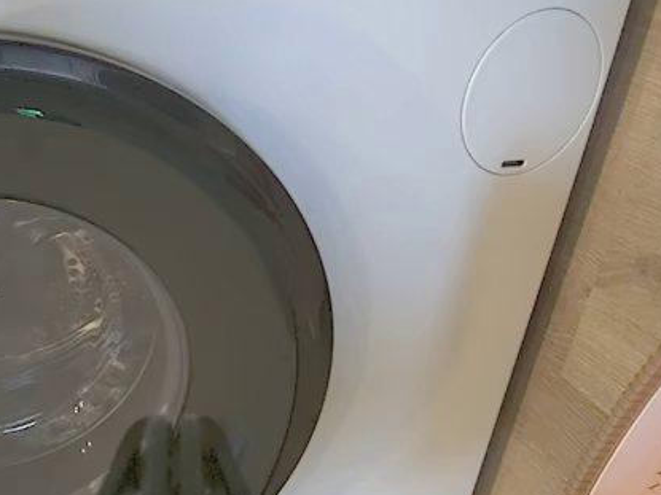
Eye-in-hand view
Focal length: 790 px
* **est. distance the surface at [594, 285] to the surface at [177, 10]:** 40.5 centimeters
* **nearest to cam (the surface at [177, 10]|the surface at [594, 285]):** The surface at [177, 10]
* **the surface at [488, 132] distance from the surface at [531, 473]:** 33.7 centimeters
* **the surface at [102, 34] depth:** 44.9 centimeters
